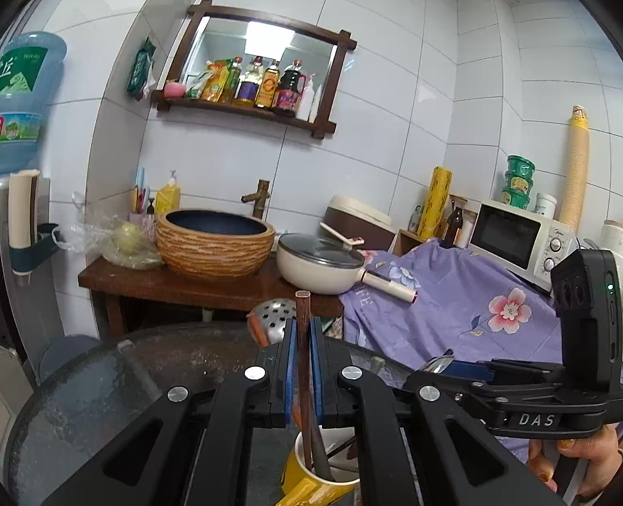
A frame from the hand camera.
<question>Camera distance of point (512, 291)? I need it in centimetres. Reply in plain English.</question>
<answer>Point (512, 291) has a depth from the camera of 64.1 cm.</answer>
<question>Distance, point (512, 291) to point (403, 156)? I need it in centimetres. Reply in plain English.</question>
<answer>Point (512, 291) and point (403, 156) sit about 82.3 cm from each other.</answer>
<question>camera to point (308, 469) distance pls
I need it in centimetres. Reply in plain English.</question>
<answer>Point (308, 469) has a depth from the camera of 16.0 cm.</answer>
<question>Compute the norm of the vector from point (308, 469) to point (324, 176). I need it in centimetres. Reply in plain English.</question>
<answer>As the crow flies, point (308, 469) to point (324, 176) is 105.1 cm.</answer>
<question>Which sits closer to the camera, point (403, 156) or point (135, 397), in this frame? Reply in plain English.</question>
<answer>From the camera's viewpoint, the closer of point (403, 156) and point (135, 397) is point (135, 397).</answer>
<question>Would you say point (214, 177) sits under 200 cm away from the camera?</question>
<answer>yes</answer>
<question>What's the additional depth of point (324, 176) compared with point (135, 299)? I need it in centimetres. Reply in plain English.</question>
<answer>The camera's distance to point (324, 176) is greater than its distance to point (135, 299) by 40.4 cm.</answer>
